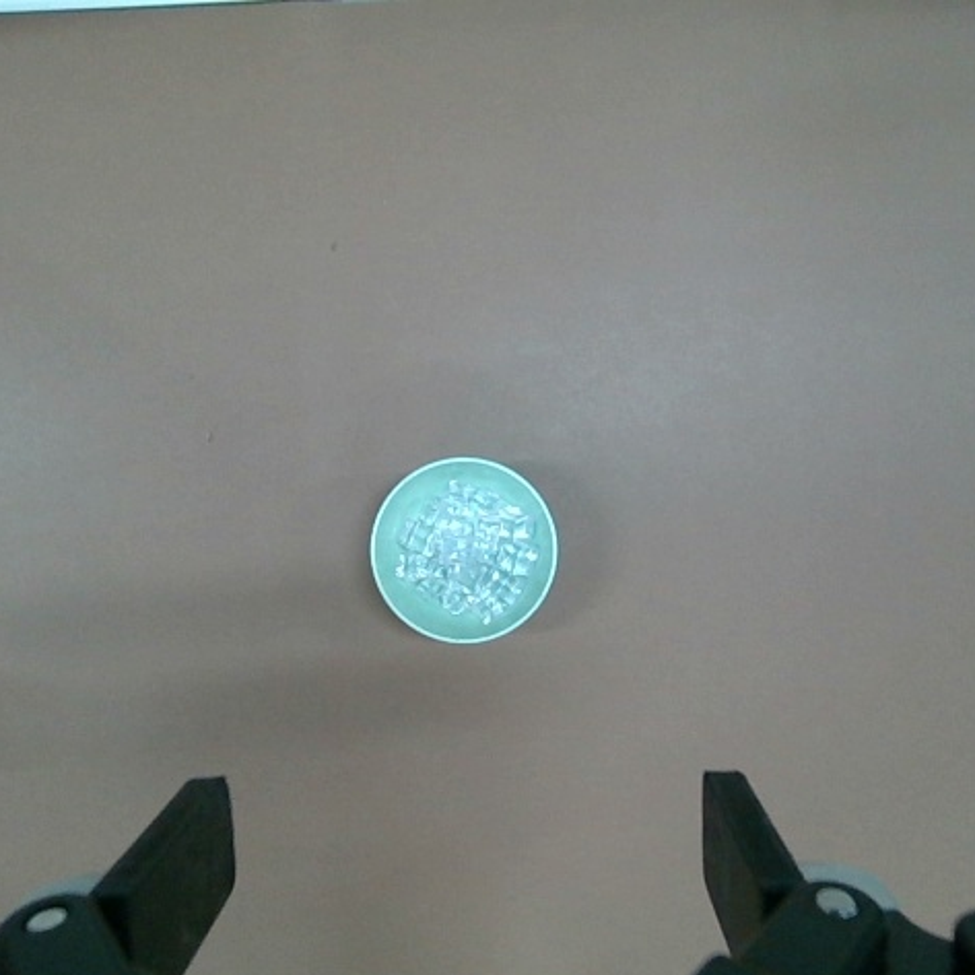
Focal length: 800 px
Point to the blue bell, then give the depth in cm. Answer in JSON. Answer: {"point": null, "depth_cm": null}
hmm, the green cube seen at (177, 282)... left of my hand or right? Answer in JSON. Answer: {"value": null}
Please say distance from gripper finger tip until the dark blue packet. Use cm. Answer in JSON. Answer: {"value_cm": null}
How far ahead along the tool axis is the ice from the TCP (cm)? Answer in JSON. Answer: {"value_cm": 43.9}
